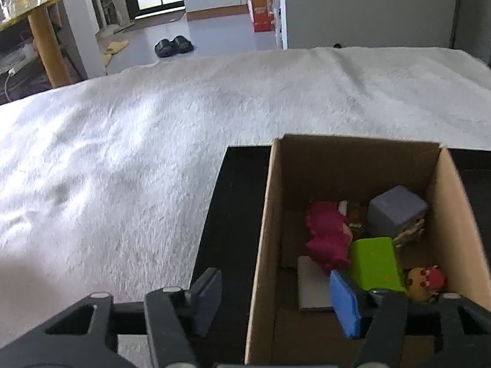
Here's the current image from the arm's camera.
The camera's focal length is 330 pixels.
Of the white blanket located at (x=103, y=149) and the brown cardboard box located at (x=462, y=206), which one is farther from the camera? the white blanket
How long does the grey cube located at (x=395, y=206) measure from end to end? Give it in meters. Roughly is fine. 0.05 meters
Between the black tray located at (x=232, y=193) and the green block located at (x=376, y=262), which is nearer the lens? the green block
